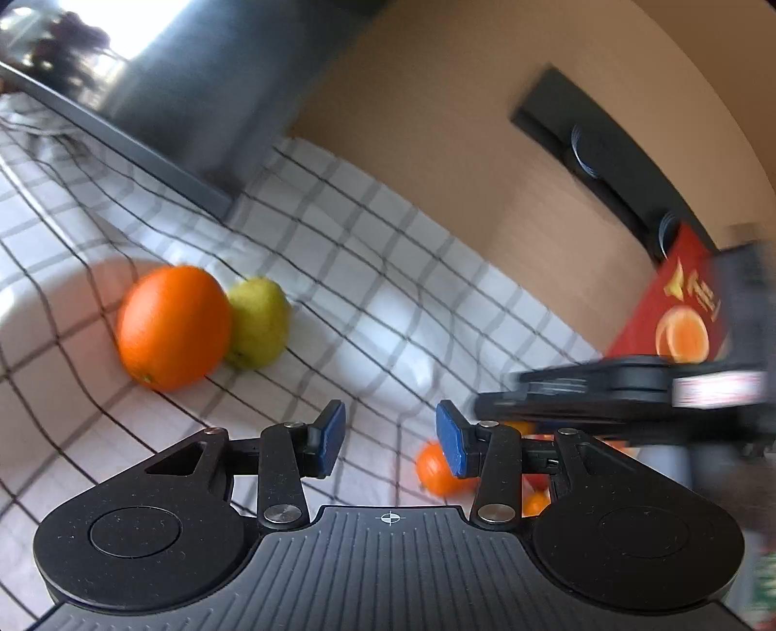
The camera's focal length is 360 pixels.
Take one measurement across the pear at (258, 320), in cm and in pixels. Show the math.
Real span ≈ 6.7 cm
Opposite edges: (257, 368), (259, 276)
Span in pixels = √((259 - 257)² + (368 - 276)²) = 92 px
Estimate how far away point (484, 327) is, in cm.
39.0
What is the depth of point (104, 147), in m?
0.27
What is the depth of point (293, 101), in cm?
20.5
